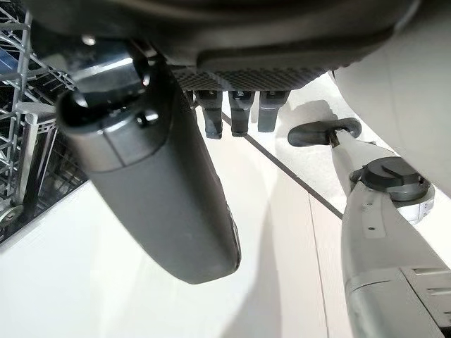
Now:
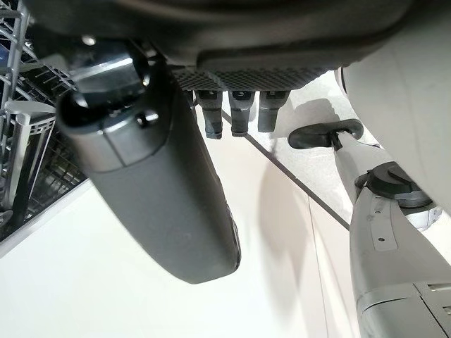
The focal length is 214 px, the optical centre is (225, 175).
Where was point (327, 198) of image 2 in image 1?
[328, 196]
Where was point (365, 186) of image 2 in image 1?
[359, 180]
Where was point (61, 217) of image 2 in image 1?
[67, 212]
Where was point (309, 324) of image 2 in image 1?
[307, 317]
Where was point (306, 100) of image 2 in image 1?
[305, 101]
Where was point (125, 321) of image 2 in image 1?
[127, 307]
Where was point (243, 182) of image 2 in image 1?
[242, 180]
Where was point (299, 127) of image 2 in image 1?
[297, 125]
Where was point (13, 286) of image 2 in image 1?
[23, 273]
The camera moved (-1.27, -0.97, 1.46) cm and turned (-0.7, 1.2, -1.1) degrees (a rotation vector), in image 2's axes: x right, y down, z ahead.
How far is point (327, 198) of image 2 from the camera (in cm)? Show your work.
Match in image 1: (328, 196)
Lens distortion: small
With the camera's turn undone = (328, 196) rotated by (0.7, -1.2, 1.1) degrees = (322, 195)
Parallax in x = 322 - 327 = -5 px, too small to triangulate
Estimated depth ~ 83.0 cm
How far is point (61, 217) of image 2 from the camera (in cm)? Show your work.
Match in image 1: (67, 212)
Lens distortion: small
With the camera's turn undone = (67, 212) rotated by (0.7, -1.2, 1.1) degrees = (60, 207)
Parallax in y = 207 - 217 = -10 px
Pixels from centre = 207 - 175 = 32 px
Depth = (focal length * move down - pixels from centre * move ahead) / parallax = (214 * (-0.97) - 32 * 1.46) / (-10) = (-207.58 - 46.72) / (-10) = -254.3 / (-10) = 25.4 cm
